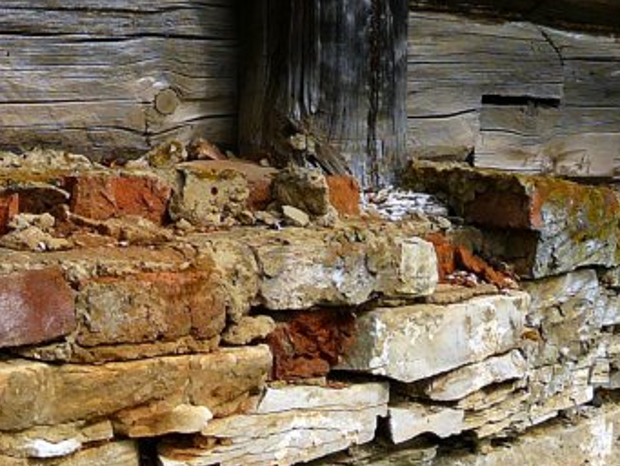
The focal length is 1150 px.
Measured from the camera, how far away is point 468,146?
288 centimetres

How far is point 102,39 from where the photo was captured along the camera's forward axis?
85.8 inches

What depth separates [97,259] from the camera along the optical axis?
1.71 m

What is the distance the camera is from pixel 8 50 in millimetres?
2053

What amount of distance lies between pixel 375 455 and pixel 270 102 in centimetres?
72

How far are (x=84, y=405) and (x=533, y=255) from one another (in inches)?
42.3

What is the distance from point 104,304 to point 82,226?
0.72ft

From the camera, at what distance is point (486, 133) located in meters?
2.94

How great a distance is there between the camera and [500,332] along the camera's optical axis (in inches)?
90.3

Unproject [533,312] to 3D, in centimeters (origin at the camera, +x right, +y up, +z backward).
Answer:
(46, -16, -243)

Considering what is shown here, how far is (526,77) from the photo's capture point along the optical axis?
3.04m

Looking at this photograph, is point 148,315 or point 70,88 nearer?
point 148,315

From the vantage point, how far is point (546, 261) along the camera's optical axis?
240 centimetres

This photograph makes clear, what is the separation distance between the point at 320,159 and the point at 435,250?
0.30 metres

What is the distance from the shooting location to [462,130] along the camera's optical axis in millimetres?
2858

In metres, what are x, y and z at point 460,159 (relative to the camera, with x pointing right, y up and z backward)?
(0.37, 0.18, -2.87)

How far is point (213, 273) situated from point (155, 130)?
0.56m

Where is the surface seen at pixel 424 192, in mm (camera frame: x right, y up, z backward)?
(241, 88, -2455)

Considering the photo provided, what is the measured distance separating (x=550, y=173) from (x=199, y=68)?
1.21 metres
